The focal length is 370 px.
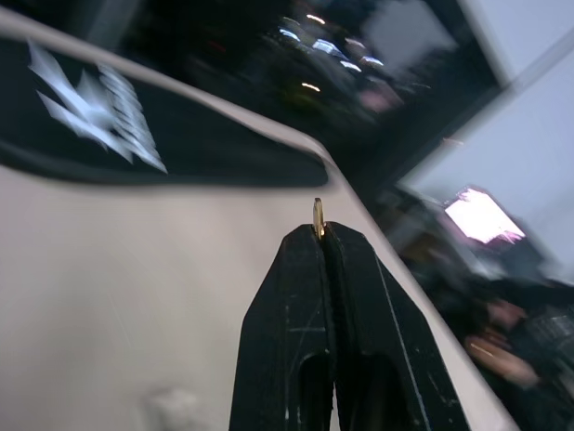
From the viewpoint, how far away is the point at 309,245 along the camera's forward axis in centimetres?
8.0

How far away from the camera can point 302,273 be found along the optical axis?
0.070 m

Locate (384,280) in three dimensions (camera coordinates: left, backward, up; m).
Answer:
(-0.019, -0.071, -0.013)

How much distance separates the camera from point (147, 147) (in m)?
0.429

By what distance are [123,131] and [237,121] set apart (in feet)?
0.975

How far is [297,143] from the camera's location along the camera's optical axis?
0.822 meters

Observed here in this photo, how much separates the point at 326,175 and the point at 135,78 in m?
0.434

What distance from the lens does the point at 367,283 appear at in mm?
70

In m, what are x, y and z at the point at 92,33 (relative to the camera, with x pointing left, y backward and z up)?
(0.462, -0.861, 0.432)

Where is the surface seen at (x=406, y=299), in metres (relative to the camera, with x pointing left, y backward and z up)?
(-0.022, -0.068, -0.016)

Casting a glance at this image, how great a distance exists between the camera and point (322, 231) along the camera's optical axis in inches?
3.60

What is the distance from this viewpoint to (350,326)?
0.203 feet

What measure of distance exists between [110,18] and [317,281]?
1.003m

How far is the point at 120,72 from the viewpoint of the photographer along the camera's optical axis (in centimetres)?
48.7

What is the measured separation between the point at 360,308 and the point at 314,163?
73.8 centimetres

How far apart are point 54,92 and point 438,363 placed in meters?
0.443

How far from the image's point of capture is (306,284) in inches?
2.67
